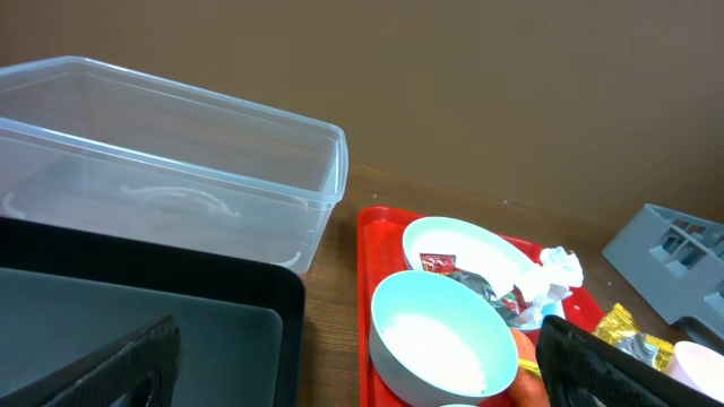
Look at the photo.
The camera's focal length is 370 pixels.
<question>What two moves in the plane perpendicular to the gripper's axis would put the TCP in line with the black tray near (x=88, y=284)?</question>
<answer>20.7 cm to the left / 10.3 cm down</answer>
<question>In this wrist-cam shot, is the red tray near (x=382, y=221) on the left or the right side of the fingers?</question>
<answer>right</answer>
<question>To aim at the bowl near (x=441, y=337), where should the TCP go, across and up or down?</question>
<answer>7.2 cm to the right / 18.1 cm down</answer>
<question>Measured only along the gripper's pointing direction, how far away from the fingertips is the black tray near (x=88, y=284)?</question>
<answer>~14.9 cm</answer>
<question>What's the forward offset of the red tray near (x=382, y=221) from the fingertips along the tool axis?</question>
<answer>~35.2 cm</answer>
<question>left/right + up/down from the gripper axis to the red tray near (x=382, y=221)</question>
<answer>2.6 cm to the right / 15.8 cm down</answer>
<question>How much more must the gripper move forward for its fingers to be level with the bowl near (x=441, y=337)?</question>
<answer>~17.4 cm</answer>
